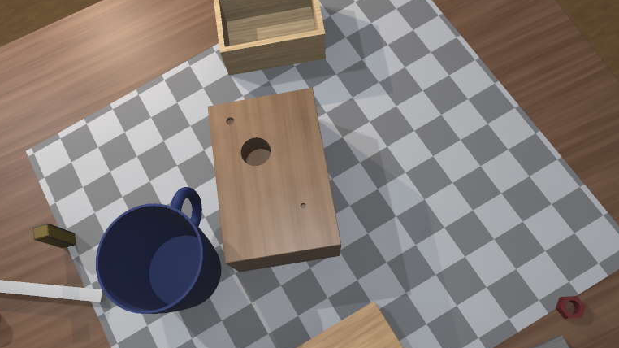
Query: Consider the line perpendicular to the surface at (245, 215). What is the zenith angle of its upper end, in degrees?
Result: 0
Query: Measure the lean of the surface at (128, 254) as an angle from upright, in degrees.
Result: 5
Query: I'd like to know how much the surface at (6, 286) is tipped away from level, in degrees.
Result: 0
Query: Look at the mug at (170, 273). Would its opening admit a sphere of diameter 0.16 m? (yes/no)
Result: no
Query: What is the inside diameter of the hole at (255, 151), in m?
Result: 0.03
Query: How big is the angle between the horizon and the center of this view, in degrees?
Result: 72
